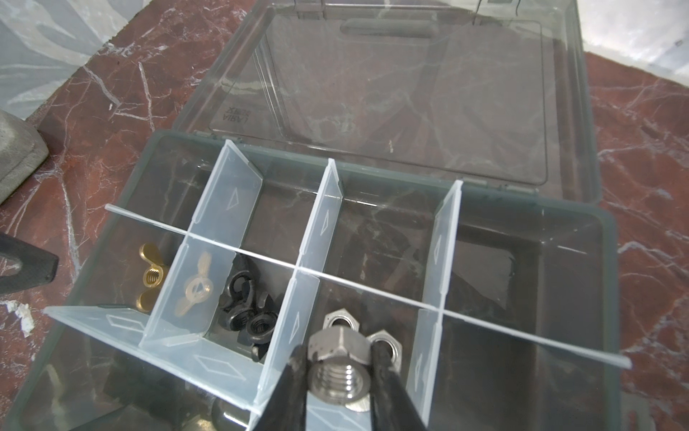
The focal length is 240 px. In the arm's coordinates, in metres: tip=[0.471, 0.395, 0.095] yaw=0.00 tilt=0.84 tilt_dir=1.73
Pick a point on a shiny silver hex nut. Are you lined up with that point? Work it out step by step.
Shiny silver hex nut: at (337, 379)
Going straight down, the gripper lands at: (332, 356)
Gap right in the image ≈ 0.004 m
Gap up in the image ≈ -0.006 m
Image right, in the arm's axes = (cos(yaw), sin(yaw)) = (cos(0.00), sin(0.00)) = (1.000, 0.000)
Image up, in the arm's axes = (-sin(yaw), cos(yaw)) = (0.000, 1.000)
Move = gap right × image right + gap up × image up = 0.004 × (1.000, 0.000) + (-0.006) × (0.000, 1.000) = (0.004, -0.006) m
New position = tip + move = (0.471, 0.395) + (0.004, -0.006) = (0.475, 0.389) m
Length of the move = √(0.004² + (-0.006)²) = 0.007 m
Lined up (within 0.02 m)? 0.007 < 0.02, so yes
